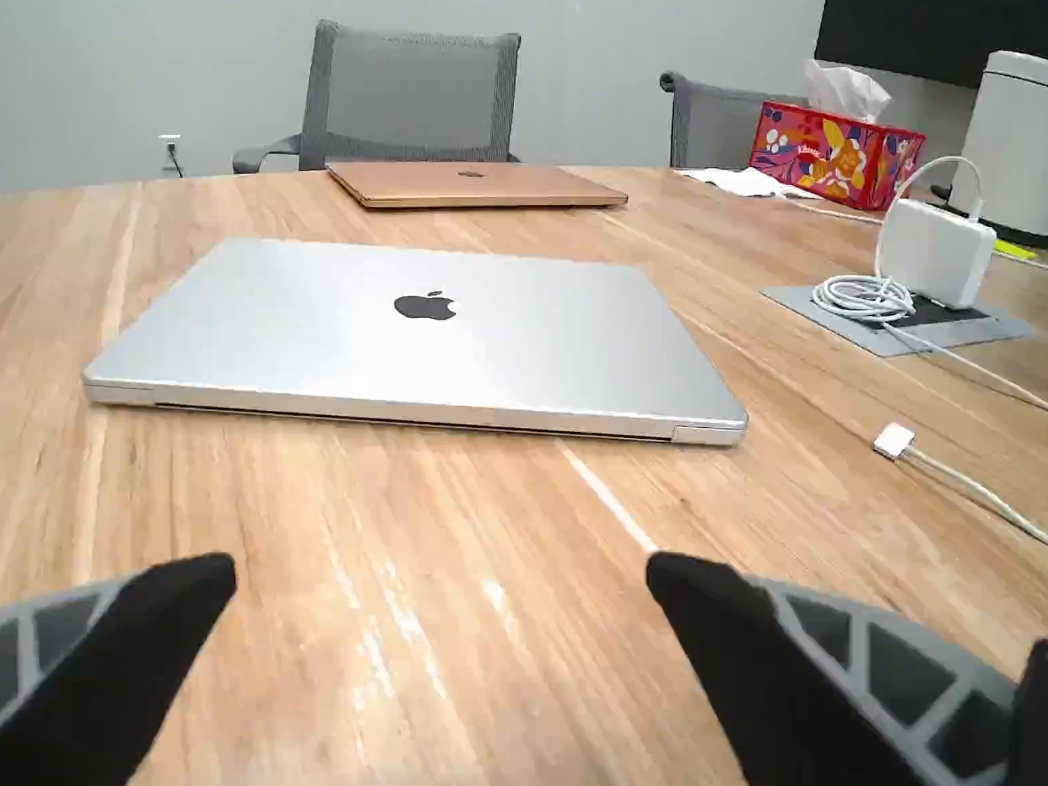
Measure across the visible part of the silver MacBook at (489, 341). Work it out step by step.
Real size ~ 31.0 cm
Endpoints: (139, 317), (704, 356)
Apparent size = sqrt((704 - 139)**2 + (356 - 317)**2) = 566 px
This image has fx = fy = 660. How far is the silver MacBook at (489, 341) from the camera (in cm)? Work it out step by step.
Distance = focal length * real size / apparent size = 660 * 31.0 / 566 = 36.1 cm
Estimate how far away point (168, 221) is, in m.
0.57
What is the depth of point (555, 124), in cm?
262.4
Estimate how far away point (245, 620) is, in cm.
20.3
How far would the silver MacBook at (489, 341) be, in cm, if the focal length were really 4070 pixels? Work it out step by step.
Distance = focal length * real size / apparent size = 4070 * 31.0 / 566 = 222.9 cm
